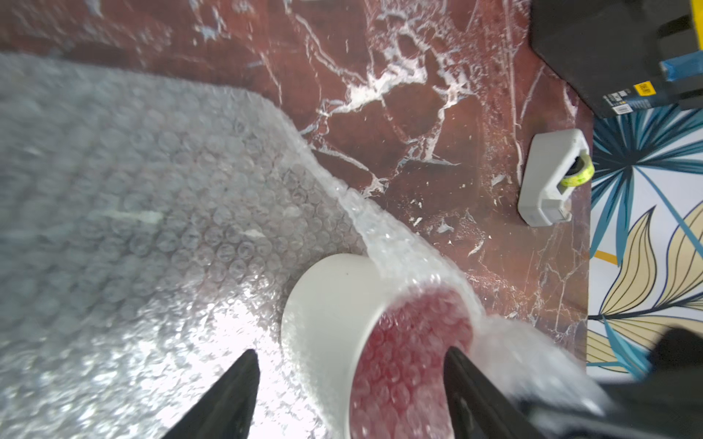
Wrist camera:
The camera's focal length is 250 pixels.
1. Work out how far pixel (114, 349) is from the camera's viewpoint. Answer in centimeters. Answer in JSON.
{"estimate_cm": 11.5}
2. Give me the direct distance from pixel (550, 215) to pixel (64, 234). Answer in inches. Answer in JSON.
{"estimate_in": 17.0}
